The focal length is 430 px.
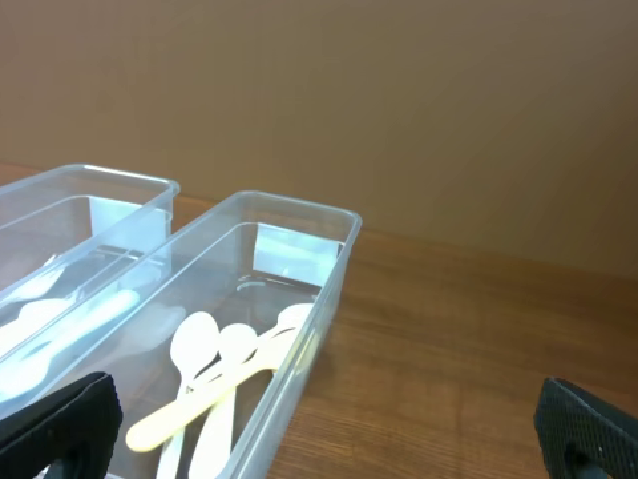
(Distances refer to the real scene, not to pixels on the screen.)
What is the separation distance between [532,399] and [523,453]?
0.201 ft

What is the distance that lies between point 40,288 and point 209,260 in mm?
161

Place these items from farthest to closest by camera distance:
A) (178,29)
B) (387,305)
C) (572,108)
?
1. (178,29)
2. (572,108)
3. (387,305)

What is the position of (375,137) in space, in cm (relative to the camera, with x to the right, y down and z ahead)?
(7.6, -13.6, 57.4)

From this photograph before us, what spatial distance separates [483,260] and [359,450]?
364mm

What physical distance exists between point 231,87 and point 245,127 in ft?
0.181

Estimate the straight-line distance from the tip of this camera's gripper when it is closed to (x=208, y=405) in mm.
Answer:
230

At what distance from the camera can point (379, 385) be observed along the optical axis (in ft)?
1.152

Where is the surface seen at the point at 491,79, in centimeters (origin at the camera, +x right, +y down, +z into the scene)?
(20.8, -19.3, 51.4)

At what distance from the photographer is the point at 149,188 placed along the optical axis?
1.466 ft

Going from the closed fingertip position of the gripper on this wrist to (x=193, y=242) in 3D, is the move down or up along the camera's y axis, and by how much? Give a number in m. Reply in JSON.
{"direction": "up", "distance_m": 0.032}

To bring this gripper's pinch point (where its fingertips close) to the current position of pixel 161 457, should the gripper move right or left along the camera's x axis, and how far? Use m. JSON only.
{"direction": "left", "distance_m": 0.099}

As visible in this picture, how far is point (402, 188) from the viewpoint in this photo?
23.46 inches

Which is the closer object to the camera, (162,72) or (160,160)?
(162,72)

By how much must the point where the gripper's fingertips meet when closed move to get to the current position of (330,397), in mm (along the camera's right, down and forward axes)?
(7, 87, 239)

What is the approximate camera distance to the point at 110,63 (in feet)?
1.990

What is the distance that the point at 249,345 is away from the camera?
1.170ft

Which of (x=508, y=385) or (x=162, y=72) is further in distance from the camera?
(x=162, y=72)

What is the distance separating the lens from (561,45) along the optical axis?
48.3 centimetres

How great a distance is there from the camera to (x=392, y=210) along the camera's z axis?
0.613 m

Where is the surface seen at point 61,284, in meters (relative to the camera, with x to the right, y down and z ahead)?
(-0.251, 0.044, 0.423)

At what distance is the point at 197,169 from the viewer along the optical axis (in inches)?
25.64

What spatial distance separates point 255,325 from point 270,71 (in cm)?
34.2

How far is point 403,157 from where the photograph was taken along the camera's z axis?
57.8cm

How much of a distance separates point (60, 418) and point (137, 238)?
1.218 feet

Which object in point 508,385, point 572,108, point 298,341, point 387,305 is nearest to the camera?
point 298,341

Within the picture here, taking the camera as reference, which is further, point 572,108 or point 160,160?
point 160,160
